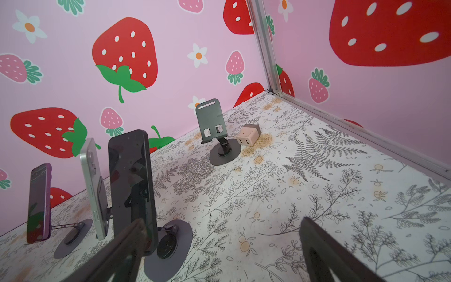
Seen from the wrist camera, if a straight sideways move brings the gripper against the small beige cube at pixel <248, 136>, which side of the small beige cube at pixel <248, 136>, left or right, gets touched? left
From the camera's view, which side of the gripper is the small beige cube at pixel <248, 136> not on, right or left? left
